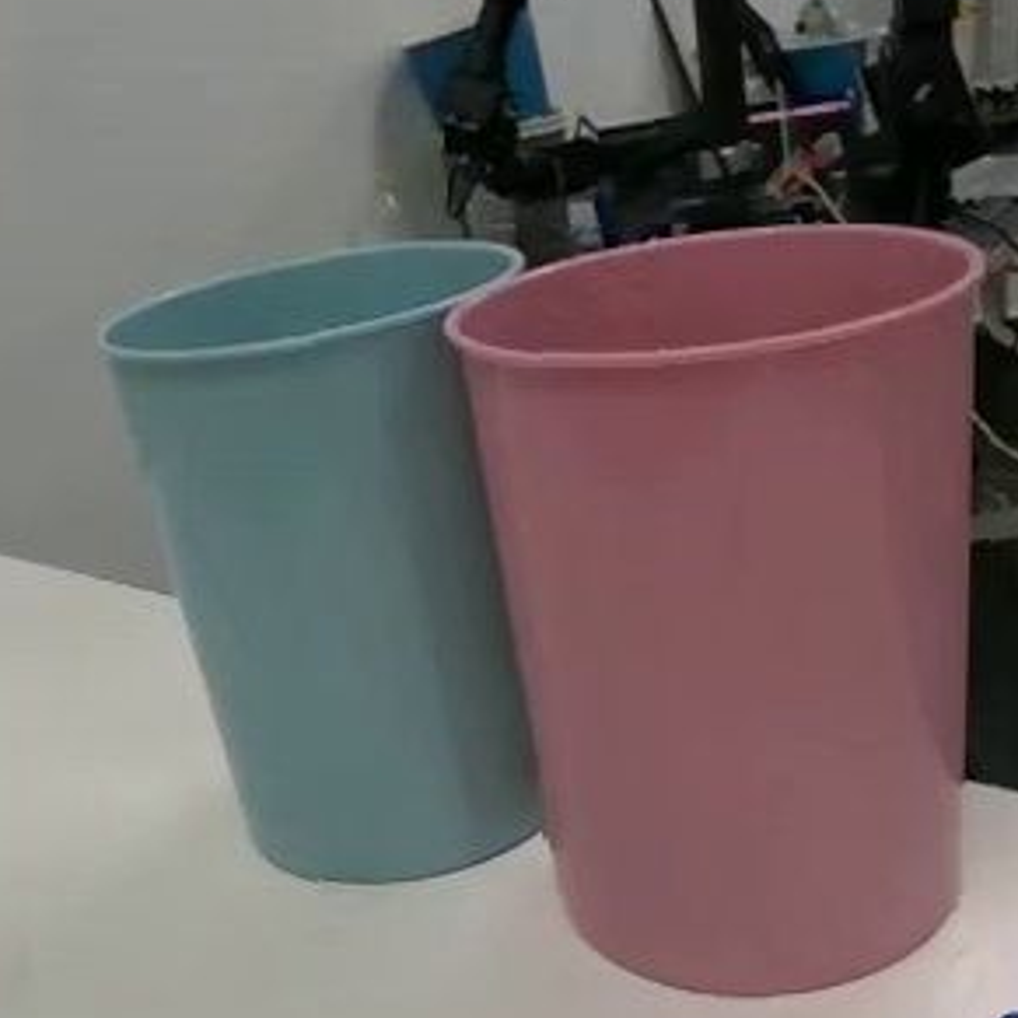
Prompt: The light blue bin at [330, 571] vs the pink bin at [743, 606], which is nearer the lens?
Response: the pink bin

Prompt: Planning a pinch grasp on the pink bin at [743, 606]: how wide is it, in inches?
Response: 5.6 inches

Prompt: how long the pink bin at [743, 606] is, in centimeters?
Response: 26.7 centimeters

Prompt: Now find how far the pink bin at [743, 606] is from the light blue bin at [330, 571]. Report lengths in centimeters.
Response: 16.0 centimeters

